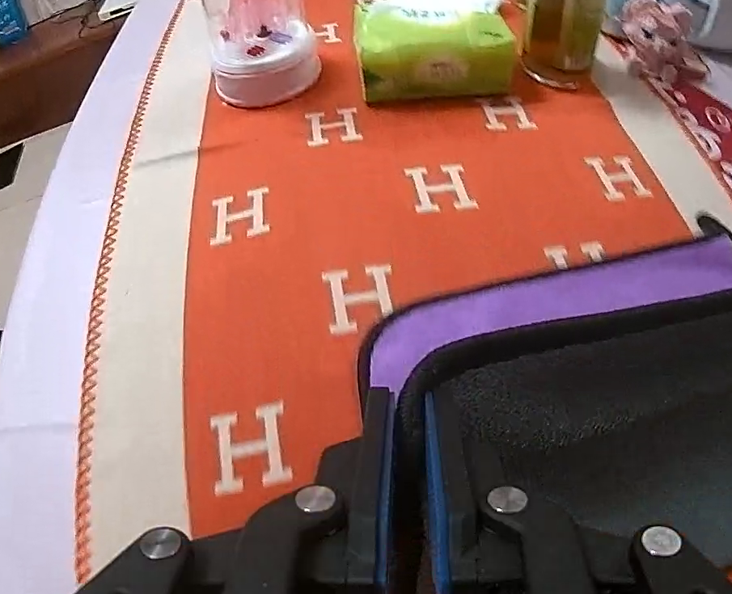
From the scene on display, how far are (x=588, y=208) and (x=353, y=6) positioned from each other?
39.5cm

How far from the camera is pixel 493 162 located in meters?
0.373

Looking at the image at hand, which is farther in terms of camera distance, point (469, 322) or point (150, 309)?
point (150, 309)

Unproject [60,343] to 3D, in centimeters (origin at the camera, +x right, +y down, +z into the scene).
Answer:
(-22.4, 3.5, 31.4)

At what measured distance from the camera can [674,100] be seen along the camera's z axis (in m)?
0.416

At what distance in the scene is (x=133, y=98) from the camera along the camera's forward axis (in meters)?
0.471

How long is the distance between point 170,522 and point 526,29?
0.483m

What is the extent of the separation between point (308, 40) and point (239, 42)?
65 millimetres

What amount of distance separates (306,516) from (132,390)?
0.259 m

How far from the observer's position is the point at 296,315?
31.3 centimetres

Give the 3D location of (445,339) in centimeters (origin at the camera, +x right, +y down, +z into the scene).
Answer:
(4.6, 2.5, 28.9)

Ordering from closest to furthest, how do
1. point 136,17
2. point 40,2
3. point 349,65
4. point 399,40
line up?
point 399,40 < point 349,65 < point 136,17 < point 40,2

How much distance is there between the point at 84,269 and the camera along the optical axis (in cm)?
34.8

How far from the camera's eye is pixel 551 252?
322 mm

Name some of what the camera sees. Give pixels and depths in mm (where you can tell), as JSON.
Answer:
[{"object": "towel", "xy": [686, 402]}, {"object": "tabletop", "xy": [144, 183], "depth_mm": 392}, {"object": "tissue pack", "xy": [437, 48], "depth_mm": 374}]

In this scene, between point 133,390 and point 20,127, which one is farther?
point 20,127

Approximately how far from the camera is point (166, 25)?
569 millimetres

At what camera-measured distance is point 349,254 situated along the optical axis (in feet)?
1.099
